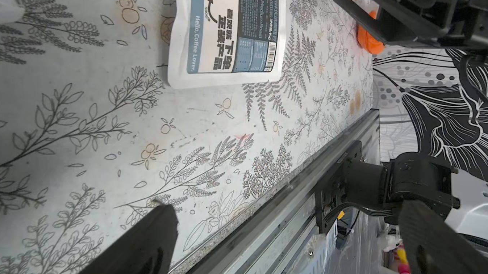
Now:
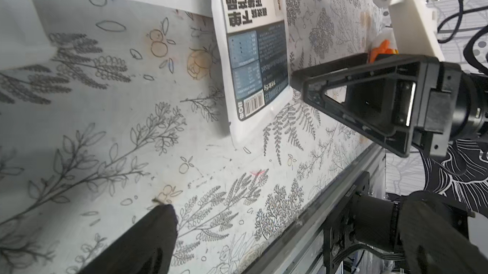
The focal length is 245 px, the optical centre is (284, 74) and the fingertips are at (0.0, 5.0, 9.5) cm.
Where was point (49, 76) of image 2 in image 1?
[21, 38]
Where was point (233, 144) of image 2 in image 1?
[215, 109]
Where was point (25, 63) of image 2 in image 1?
out of view
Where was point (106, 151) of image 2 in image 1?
[86, 109]
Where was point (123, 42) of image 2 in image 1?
[93, 8]
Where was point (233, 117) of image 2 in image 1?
[212, 83]
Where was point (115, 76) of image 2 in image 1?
[88, 41]
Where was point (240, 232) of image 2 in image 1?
[228, 191]
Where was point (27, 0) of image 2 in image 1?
out of view
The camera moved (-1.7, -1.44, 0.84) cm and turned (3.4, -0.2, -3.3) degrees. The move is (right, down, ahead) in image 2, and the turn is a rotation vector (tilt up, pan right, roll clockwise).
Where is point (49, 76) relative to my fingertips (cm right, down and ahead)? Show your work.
In image 1: (21, 38)
Lens distortion: small
Corrected for the turn = (21, 38) rotated by (-3.4, 0.2, 3.3) degrees = (27, 38)
Shift in y = 38 - 76 = -38 px
Pixels from centre = 38 - 74 = -36 px
Depth = (focal length × move down - pixels from centre × move ahead) / shift = (245 × (-1.44) - (-36) × 0.84) / (-38) = (-352.8 - (-30.24)) / (-38) = -322.56 / (-38) = 8.5 cm
Right of the camera = (x - centre x) × depth / focal length = (49 - 284) × 8.5 / 245 = -8.2 cm
Down from the camera = (y - centre y) × depth / focal length = (76 - 74) × 8.5 / 245 = 0.1 cm
From the fingertips = (right, down, depth) - fingertips = (-8.2, 0.1, 8.5) - (0.0, 5.0, 9.5) = (-8.2, -4.9, -1.0) cm
Between the fingers? no
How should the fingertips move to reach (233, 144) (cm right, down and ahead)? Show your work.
In image 1: (215, 109)
Lens distortion: small
Corrected for the turn = (215, 109) rotated by (-3.4, 0.2, 3.3) degrees = (213, 120)
Shift in y = 120 - 144 = -24 px
Pixels from centre = 120 - 74 = 46 px
Depth = (focal length × move down - pixels from centre × move ahead) / shift = (245 × (-1.44) - 46 × 0.84) / (-24) = (-352.8 - 38.64) / (-24) = -391.44 / (-24) = 16.3 cm
Right of the camera ≈ -3.4 cm
Down from the camera ≈ 4.4 cm
From the fingertips = (right, down, depth) - fingertips = (-3.4, 4.4, 16.3) - (0.0, 5.0, 9.5) = (-3.4, -0.6, 6.8) cm
Between the fingers? no
